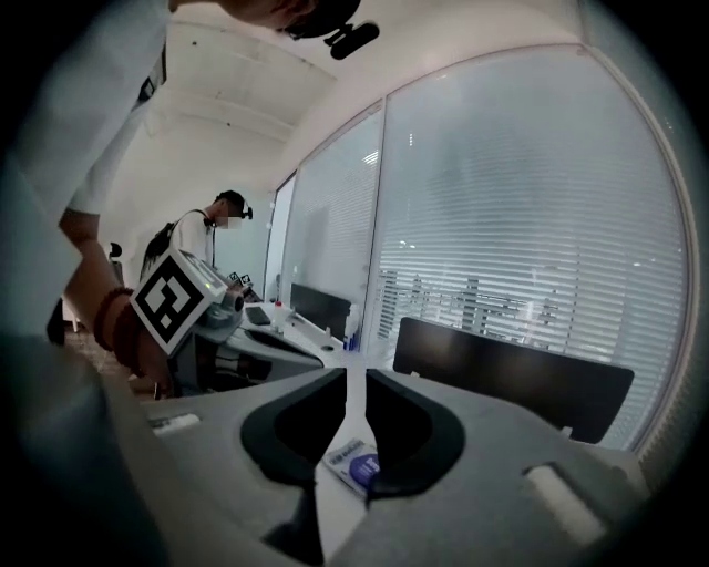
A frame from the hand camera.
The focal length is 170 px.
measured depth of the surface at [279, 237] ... 2041 millimeters
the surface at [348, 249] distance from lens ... 889 millimeters
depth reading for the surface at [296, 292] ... 1338 millimeters
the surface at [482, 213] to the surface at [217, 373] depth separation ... 305 millimeters
